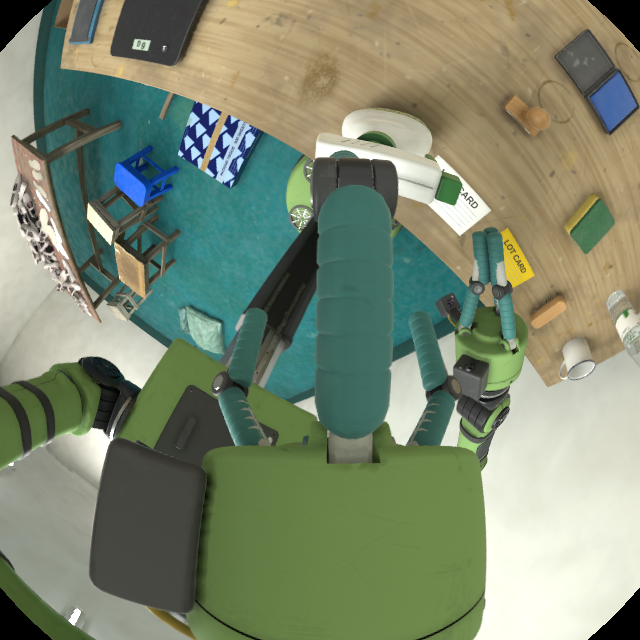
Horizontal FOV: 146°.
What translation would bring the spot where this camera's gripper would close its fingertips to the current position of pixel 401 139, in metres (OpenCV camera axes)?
(0.062, -0.138, 0.046)

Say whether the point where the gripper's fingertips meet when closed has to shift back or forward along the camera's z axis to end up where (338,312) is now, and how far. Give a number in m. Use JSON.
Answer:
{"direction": "back", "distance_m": 0.090}

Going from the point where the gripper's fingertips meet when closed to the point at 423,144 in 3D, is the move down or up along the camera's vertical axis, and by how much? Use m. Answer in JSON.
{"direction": "up", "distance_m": 0.159}

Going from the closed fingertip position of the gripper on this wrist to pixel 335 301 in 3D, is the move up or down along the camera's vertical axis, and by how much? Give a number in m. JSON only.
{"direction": "down", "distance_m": 0.019}

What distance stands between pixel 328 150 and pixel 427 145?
164mm

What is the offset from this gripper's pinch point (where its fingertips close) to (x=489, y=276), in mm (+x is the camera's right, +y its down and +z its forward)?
(141, -17, 58)

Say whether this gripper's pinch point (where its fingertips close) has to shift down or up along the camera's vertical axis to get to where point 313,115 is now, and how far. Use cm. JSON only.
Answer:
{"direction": "up", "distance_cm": 29.7}

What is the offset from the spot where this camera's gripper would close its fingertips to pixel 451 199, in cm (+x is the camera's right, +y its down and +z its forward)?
(6.6, -4.7, -0.9)

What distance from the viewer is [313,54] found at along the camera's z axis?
0.720ft

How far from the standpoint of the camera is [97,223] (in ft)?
3.717

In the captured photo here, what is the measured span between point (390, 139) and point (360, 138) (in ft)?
0.074

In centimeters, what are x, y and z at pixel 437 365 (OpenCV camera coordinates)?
(6.0, 2.3, 11.8)

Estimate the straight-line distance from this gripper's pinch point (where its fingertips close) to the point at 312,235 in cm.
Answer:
83.4

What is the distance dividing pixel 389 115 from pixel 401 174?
0.508 feet

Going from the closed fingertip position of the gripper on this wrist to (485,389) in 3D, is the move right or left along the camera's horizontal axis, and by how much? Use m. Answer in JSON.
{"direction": "right", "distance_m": 0.162}

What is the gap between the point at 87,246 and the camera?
2.370 meters

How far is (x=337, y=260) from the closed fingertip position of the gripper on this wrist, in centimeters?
9.0

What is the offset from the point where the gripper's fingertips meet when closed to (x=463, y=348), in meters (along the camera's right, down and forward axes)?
(0.130, 0.050, 0.089)

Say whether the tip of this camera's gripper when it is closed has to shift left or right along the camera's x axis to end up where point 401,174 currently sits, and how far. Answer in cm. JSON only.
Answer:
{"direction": "right", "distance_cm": 3.5}

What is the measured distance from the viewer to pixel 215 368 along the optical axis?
355mm
